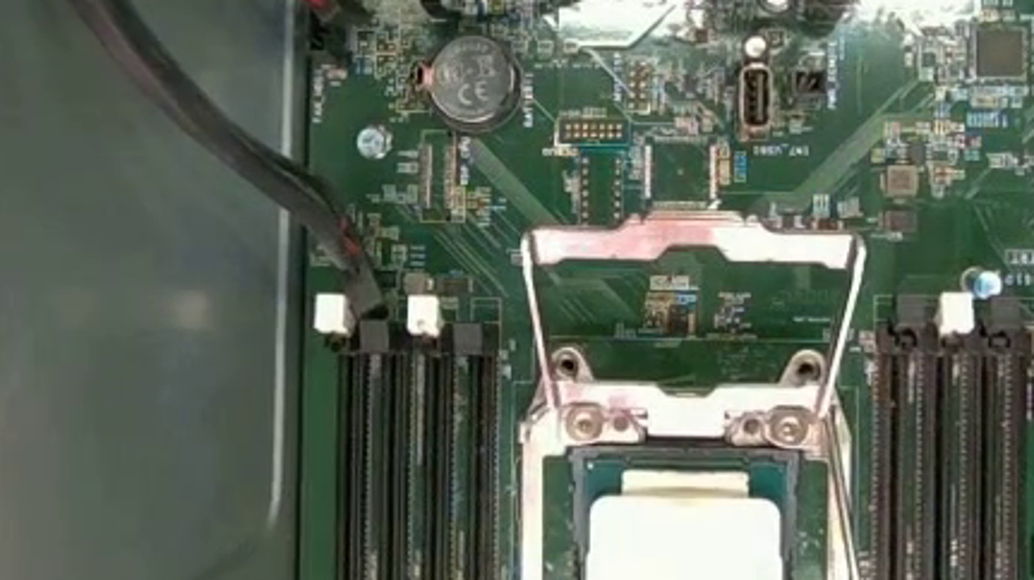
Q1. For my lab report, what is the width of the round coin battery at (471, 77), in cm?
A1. about 2.2 centimeters

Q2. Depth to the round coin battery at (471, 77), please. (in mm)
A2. about 219 millimeters

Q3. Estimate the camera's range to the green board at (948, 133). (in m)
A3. about 0.220 meters

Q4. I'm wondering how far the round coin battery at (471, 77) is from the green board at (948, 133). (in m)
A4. about 0.111 meters

